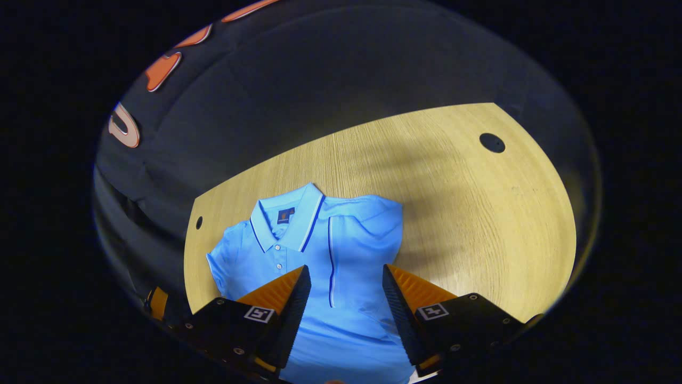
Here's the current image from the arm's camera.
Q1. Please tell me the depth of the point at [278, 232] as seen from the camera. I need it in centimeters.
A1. 26.8 cm

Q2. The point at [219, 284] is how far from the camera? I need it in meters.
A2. 0.266 m

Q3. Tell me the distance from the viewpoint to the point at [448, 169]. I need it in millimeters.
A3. 212 mm

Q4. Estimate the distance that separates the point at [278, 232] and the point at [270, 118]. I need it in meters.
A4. 0.234 m

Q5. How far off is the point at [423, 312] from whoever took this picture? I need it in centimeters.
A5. 6.1 cm

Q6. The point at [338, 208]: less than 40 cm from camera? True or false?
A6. true

